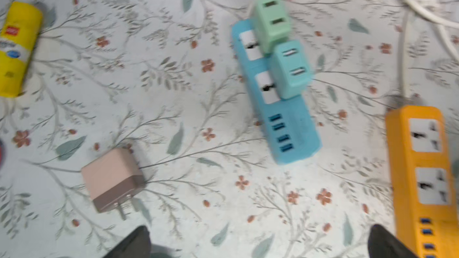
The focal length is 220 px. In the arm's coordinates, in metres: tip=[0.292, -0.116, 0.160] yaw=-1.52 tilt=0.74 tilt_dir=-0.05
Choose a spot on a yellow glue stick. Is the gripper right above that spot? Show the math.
Yellow glue stick: at (2, 82)
Going straight down, the gripper lands at: (243, 202)
Offset right in the image ≈ -0.249 m
Offset up in the image ≈ 0.115 m
Image right, in the arm's axes = (cos(yaw), sin(yaw)) = (cos(-1.52), sin(-1.52)) = (0.051, -0.999)
Image up, in the arm's axes = (-sin(yaw), cos(yaw)) = (0.999, 0.051)
Move = offset right × image right + offset up × image up = -0.249 × (0.051, -0.999) + 0.115 × (0.999, 0.051) = (0.102, 0.255) m
Target = tip + move = (0.292, -0.116) + (0.102, 0.255) = (0.394, 0.139) m
Distance to move = √(0.102² + 0.255²) = 0.275 m
Lined up (within 0.02 m)? 0.275 ≥ 0.02, so no
